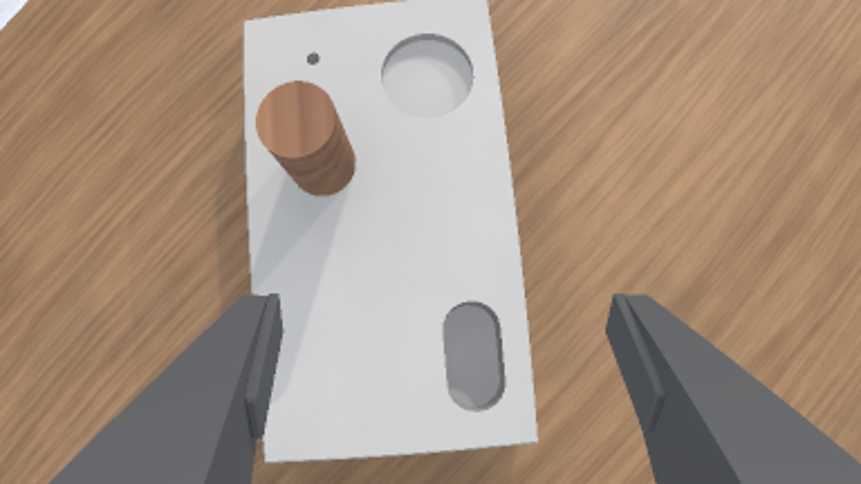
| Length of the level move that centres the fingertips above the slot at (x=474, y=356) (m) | 0.012 |
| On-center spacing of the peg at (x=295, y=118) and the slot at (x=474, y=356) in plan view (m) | 0.076 |
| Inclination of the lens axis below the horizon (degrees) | 81 |
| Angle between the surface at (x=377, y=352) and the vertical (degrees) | 90 |
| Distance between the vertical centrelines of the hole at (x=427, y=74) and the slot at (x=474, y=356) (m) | 0.090 |
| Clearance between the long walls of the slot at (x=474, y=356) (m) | 0.017 |
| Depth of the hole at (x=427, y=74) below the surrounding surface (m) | 0.005 |
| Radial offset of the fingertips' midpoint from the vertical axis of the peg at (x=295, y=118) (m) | 0.063 |
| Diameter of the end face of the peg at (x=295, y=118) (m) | 0.021 |
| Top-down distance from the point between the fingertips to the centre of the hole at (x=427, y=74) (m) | 0.081 |
